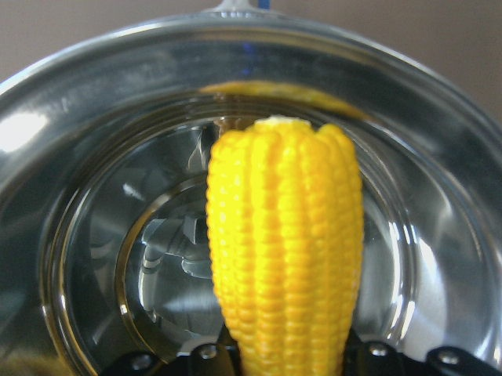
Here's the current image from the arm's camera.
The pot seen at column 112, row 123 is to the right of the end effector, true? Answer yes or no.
no
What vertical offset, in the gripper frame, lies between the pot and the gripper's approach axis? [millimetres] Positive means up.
84
